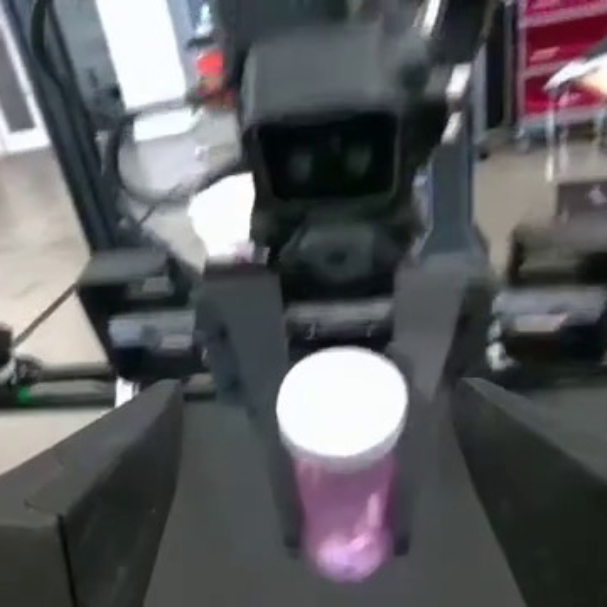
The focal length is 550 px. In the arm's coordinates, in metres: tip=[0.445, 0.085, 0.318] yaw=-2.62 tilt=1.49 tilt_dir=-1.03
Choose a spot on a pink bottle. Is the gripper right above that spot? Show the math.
Pink bottle: pixel (338, 464)
Spot straight below the gripper: (326, 441)
Offset right in the picture ≈ 0.001 m
Offset up in the picture ≈ -0.004 m
Picture right, in the arm's axes = (cos(yaw), sin(yaw)) = (cos(-2.62), sin(-2.62)) = (-0.867, -0.498)
Picture up, in the arm's axes = (-sin(yaw), cos(yaw)) = (0.498, -0.867)
Move = offset right * picture right + offset up * picture up = 0.001 * (-0.867, -0.498) + (-0.004) * (0.498, -0.867) = (-0.003, 0.003) m
New position = tip + move = (0.445, 0.085) + (-0.003, 0.003) = (0.442, 0.088) m
Distance to move = sqrt((-0.003)^2 + 0.003^2) = 0.004 m
Lined up (within 0.02 m)? 0.004 < 0.02, so yes
